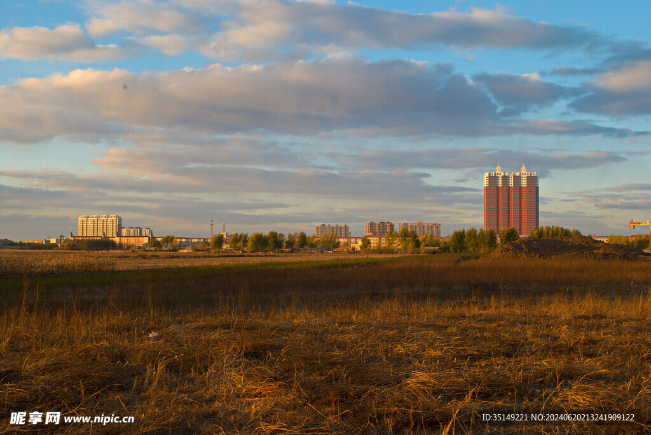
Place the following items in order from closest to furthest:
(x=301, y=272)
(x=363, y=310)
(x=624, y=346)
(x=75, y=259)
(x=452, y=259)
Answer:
(x=624, y=346)
(x=363, y=310)
(x=301, y=272)
(x=75, y=259)
(x=452, y=259)

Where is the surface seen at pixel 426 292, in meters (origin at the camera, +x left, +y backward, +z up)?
(-4.03, -16.88, -3.00)

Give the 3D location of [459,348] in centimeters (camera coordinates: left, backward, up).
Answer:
(-170, -537, -167)

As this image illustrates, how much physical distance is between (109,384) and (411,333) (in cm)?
403

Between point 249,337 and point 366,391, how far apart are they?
7.90 feet

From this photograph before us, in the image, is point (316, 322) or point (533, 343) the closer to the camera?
point (533, 343)

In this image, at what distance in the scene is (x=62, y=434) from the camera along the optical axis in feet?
10.9

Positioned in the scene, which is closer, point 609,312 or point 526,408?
point 526,408

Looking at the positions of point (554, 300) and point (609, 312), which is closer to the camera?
point (609, 312)

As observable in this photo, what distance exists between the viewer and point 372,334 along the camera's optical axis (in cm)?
621

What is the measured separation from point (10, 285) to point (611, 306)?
2316 centimetres

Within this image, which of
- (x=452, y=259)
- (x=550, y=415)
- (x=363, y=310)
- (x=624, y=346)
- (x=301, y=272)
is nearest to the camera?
(x=550, y=415)

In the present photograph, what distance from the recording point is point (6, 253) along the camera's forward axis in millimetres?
36438

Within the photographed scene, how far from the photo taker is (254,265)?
123 ft

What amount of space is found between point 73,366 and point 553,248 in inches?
1753

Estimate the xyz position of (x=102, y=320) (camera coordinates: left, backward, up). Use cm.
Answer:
(408, -773, -189)

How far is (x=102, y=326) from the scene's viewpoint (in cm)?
714

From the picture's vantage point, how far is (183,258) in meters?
66.2

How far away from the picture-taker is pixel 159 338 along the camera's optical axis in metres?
6.32

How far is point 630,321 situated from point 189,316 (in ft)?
27.5

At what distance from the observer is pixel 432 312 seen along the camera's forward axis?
30.6 feet

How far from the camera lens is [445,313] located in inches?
356

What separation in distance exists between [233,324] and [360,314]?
2.75 m
